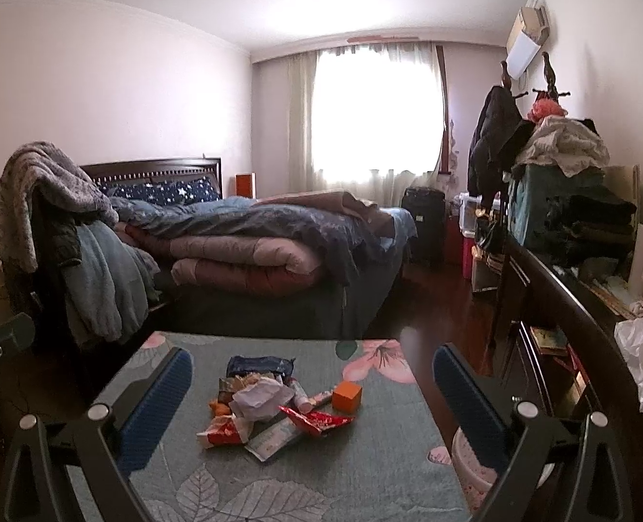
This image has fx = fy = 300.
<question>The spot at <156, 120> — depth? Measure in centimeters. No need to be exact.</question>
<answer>226 centimeters</answer>
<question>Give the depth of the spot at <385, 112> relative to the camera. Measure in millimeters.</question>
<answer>2977 millimeters</answer>
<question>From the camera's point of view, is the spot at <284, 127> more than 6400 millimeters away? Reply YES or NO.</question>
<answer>NO</answer>
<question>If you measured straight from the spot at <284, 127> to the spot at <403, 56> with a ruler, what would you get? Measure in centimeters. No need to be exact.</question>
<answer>173 centimeters</answer>
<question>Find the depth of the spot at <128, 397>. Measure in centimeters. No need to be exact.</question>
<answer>7 centimeters</answer>
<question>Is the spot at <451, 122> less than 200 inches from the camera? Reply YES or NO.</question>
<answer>YES</answer>
